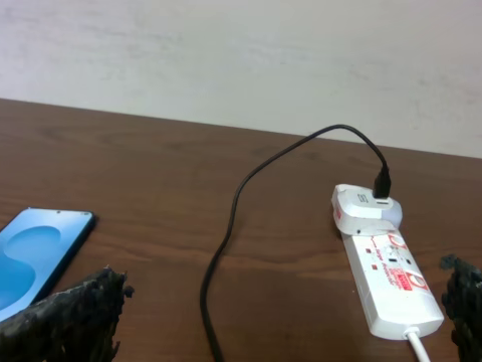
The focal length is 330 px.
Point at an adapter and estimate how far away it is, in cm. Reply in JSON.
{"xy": [367, 205], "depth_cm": 32.9}
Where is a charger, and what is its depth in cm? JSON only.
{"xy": [230, 231], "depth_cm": 35.1}
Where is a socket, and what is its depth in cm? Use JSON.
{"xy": [391, 282], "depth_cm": 28.4}
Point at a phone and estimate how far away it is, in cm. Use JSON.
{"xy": [19, 255], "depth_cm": 28.1}
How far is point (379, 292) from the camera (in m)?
0.274
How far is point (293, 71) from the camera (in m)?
0.550
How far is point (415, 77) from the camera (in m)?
0.559
